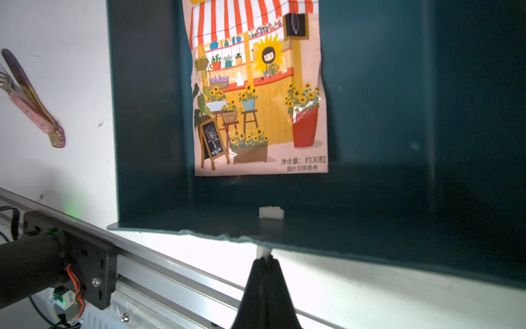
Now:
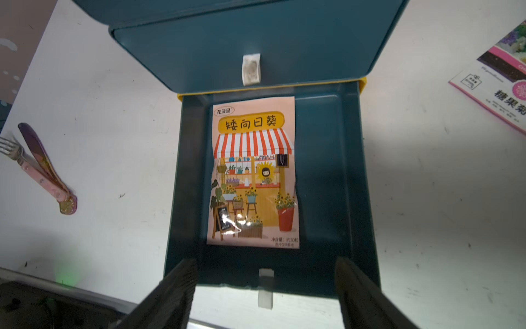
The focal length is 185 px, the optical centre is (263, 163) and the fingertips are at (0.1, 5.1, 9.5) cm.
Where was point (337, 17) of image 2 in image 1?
out of view
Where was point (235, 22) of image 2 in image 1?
out of view
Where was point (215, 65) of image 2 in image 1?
out of view
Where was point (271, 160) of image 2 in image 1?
[277, 30]
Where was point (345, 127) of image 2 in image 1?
out of view
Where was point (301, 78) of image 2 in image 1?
out of view
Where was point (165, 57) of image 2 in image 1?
out of view
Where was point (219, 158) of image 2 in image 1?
[196, 46]
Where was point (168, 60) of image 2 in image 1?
out of view
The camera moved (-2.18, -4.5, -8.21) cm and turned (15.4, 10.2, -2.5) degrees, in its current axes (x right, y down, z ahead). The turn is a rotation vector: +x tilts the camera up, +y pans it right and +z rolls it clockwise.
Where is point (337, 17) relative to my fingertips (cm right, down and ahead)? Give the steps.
In image 1: out of view, so can't triangulate
Depth ~ 10.9 cm
Right of the camera ~ 4.4 cm
Down from the camera ~ -8.1 cm
Offset = (right, down, depth) - fingertips = (4.4, -8.1, 10.9) - (0.1, 5.1, 9.5) = (4.3, -13.2, 1.4) cm
Is that point where the fingertips would close? no
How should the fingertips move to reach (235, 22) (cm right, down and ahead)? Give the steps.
In image 1: out of view, so can't triangulate
Depth ~ 11.4 cm
Right of the camera ~ -1.7 cm
Down from the camera ~ -8.1 cm
Offset = (right, down, depth) - fingertips = (-1.7, -8.1, 11.4) - (0.1, 5.1, 9.5) = (-1.8, -13.2, 1.9) cm
Is that point where the fingertips would close? no
